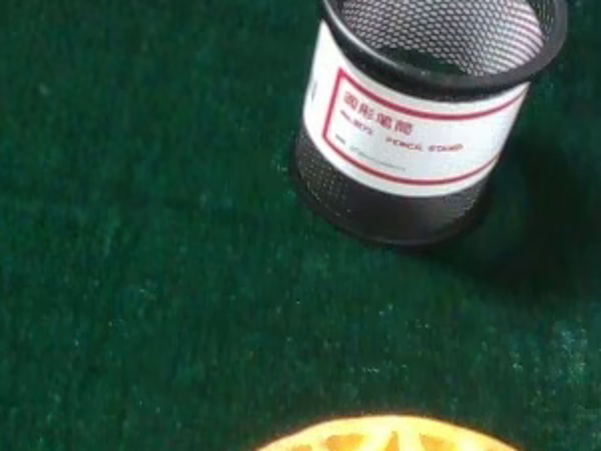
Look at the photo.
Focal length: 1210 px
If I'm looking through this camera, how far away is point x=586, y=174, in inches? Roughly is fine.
The camera is 20 in from point x=586, y=174.
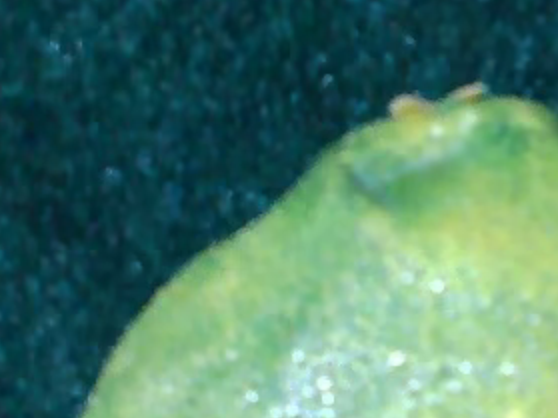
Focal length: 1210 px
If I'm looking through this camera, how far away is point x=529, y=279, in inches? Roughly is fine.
The camera is 3 in from point x=529, y=279.
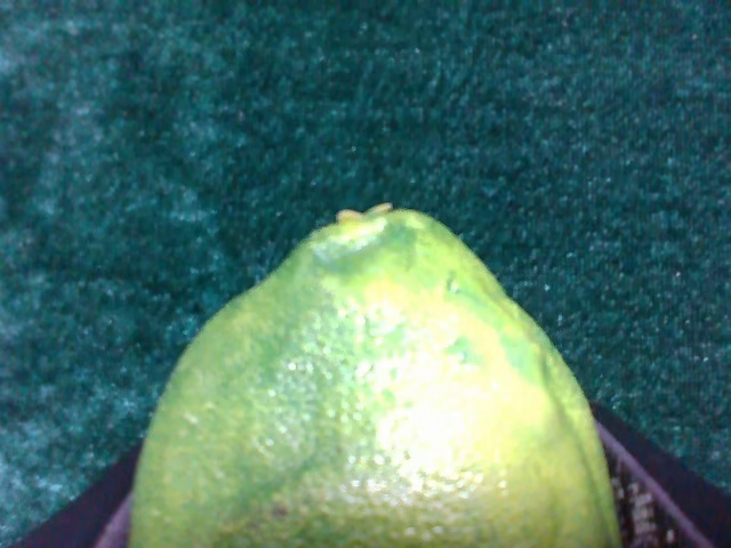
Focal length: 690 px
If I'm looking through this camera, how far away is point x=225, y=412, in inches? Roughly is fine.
The camera is 3 in from point x=225, y=412.
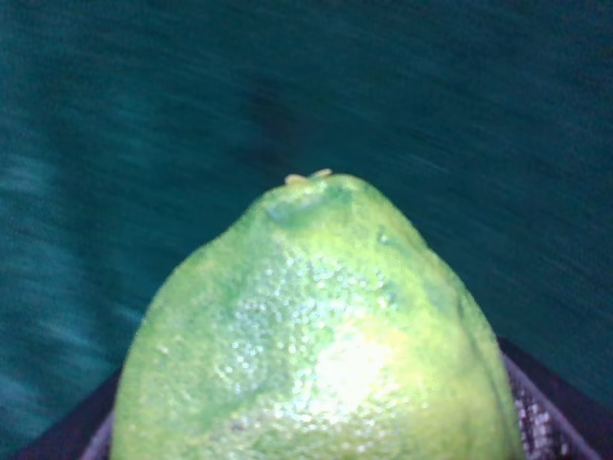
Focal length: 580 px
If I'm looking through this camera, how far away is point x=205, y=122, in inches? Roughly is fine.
The camera is 9 in from point x=205, y=122.
